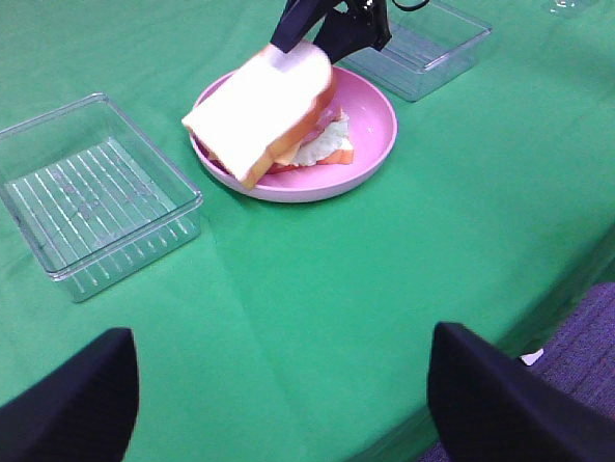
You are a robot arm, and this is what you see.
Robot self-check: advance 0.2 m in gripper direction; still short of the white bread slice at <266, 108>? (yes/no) yes
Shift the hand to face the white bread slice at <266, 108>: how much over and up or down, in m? left 0.008 m, up 0.008 m
